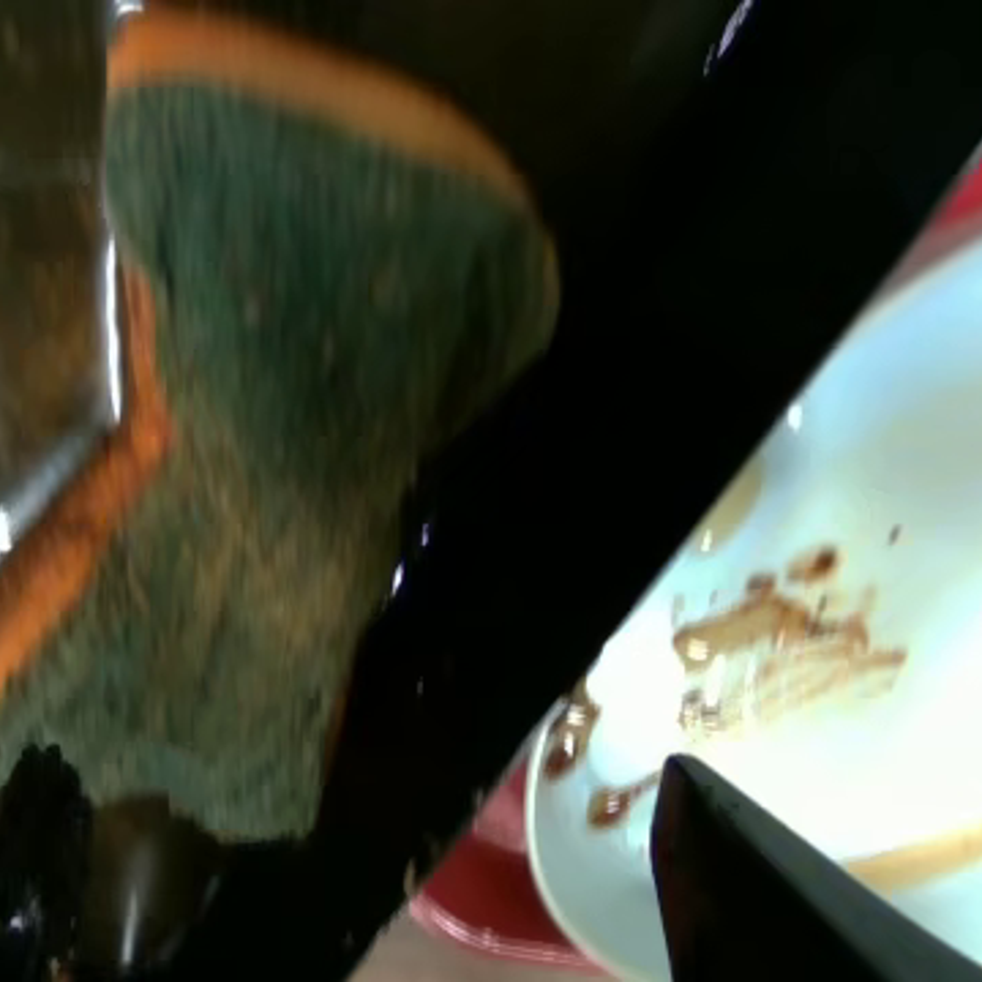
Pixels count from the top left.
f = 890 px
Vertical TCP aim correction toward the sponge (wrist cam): Up
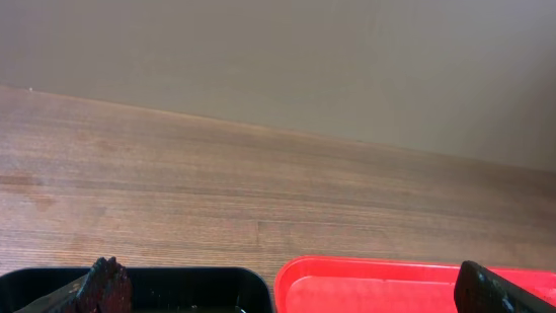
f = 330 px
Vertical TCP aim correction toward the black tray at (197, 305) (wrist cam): Down
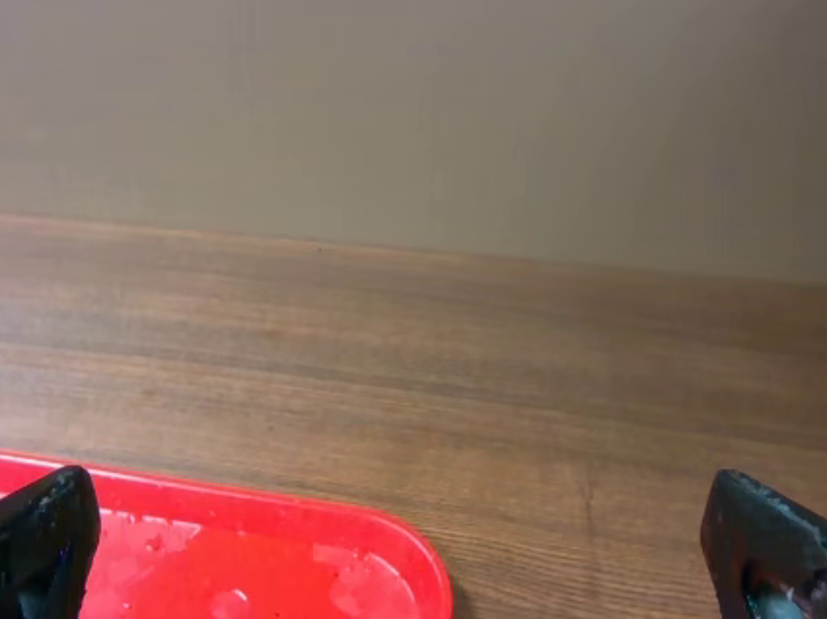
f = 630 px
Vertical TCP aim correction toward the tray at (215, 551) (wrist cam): Down
